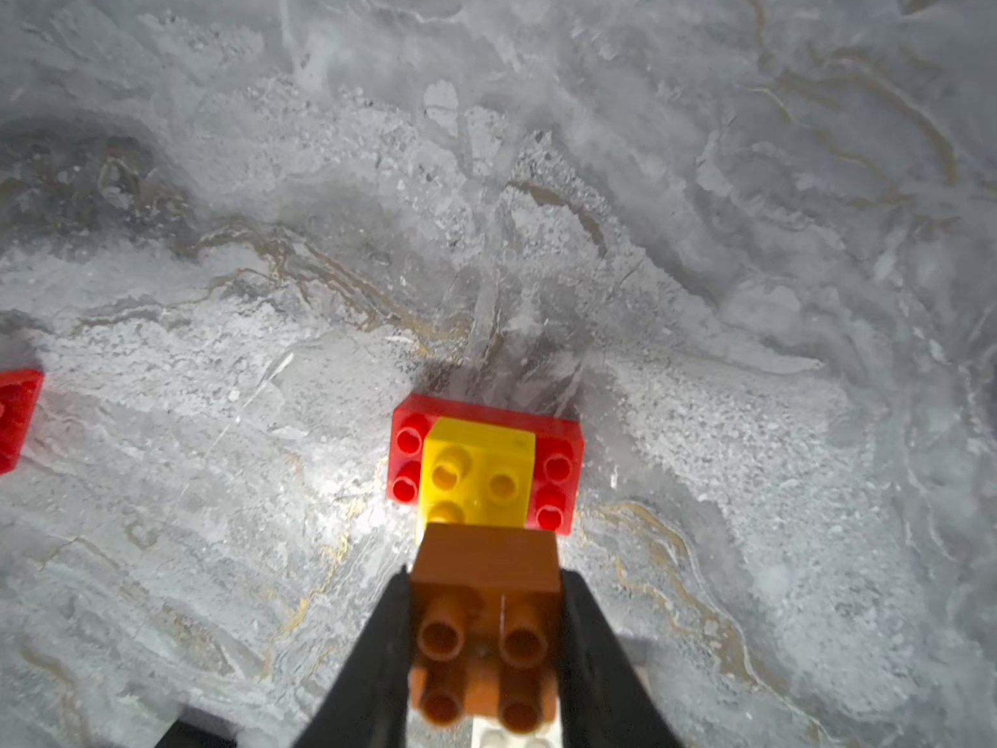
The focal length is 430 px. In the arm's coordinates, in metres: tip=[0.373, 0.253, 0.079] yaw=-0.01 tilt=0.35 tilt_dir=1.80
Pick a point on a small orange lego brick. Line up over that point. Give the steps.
Small orange lego brick: at (484, 577)
Going straight down, the gripper lands at: (492, 599)
Gap right in the picture ~ 0.000 m
Gap up in the picture ~ 0.011 m
Picture right, in the arm's axes = (cos(yaw), sin(yaw)) = (cos(-0.01), sin(-0.01)) = (1.000, -0.010)
Picture up, in the arm's axes = (-sin(yaw), cos(yaw)) = (0.010, 1.000)
Move = gap right * picture right + gap up * picture up = 0.000 * (1.000, -0.010) + 0.011 * (0.010, 1.000) = (0.000, 0.011) m
Target = tip + move = (0.373, 0.253) + (0.000, 0.011) = (0.373, 0.264) m
Length of the move = sqrt(0.000**2 + 0.011**2) = 0.011 m
Lined up already (within 0.02 m)? 0.011 < 0.02, so yes
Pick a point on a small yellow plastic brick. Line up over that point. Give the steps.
Small yellow plastic brick: at (476, 458)
Going straight down, the gripper lands at: (492, 599)
Gap right in the picture ~ -0.007 m
Gap up in the picture ~ 0.019 m
Picture right, in the arm's axes = (cos(yaw), sin(yaw)) = (cos(-0.01), sin(-0.01)) = (1.000, -0.010)
Picture up, in the arm's axes = (-sin(yaw), cos(yaw)) = (0.010, 1.000)
Move = gap right * picture right + gap up * picture up = -0.007 * (1.000, -0.010) + 0.019 * (0.010, 1.000) = (-0.007, 0.019) m
Target = tip + move = (0.373, 0.253) + (-0.007, 0.019) = (0.366, 0.272) m
Length of the move = sqrt((-0.007)**2 + 0.019**2) = 0.02025 m
Lined up already (within 0.02 m)? 0.02025 >= 0.02, so no
